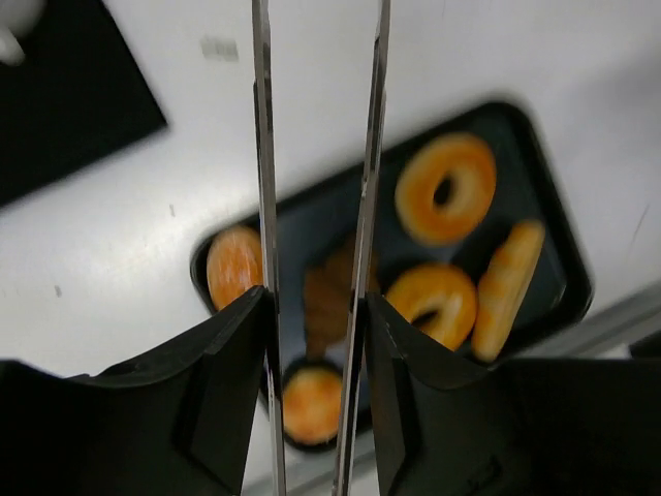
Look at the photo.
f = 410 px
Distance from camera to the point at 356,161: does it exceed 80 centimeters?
no
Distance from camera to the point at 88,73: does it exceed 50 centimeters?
no
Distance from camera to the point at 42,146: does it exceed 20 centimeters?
yes
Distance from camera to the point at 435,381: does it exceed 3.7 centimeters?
yes
